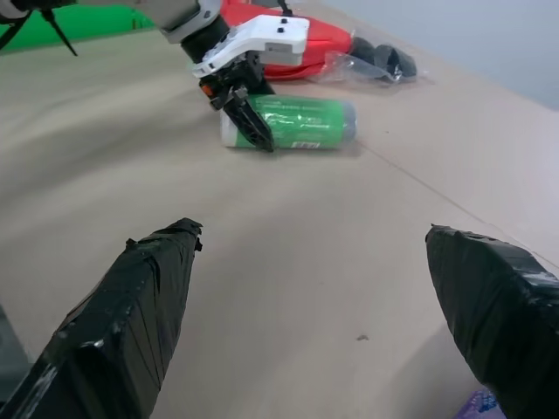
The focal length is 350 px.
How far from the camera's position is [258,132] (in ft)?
1.073

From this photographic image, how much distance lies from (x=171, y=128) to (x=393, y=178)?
23.6cm

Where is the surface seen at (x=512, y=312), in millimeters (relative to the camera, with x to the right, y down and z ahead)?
(45, 20, 64)

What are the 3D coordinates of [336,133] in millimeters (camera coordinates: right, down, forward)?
(64, -73, 347)

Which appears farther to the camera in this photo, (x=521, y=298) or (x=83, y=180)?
(x=83, y=180)

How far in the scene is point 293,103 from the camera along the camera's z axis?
1.122 ft

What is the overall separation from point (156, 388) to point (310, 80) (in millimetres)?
458

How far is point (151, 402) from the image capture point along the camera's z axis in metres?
0.069

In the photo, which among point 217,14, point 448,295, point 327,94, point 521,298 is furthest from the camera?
point 327,94

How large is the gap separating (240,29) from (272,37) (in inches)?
1.29

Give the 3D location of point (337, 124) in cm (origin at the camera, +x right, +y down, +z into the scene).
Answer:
(6.5, -8.1, 34.5)

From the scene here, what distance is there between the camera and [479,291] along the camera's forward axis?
0.073 metres

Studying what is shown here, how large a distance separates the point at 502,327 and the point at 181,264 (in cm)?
7.2

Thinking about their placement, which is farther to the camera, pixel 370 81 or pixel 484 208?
pixel 370 81

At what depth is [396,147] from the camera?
396 mm

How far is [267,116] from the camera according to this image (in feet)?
1.096

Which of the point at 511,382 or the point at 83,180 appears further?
the point at 83,180

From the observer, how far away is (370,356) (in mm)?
219

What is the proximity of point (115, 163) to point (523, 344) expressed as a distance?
1.057 feet

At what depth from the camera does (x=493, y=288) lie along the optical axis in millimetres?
69

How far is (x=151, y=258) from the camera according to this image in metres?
0.072

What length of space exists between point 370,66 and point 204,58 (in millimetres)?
258

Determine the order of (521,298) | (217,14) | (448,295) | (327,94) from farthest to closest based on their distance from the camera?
(327,94) → (217,14) → (448,295) → (521,298)
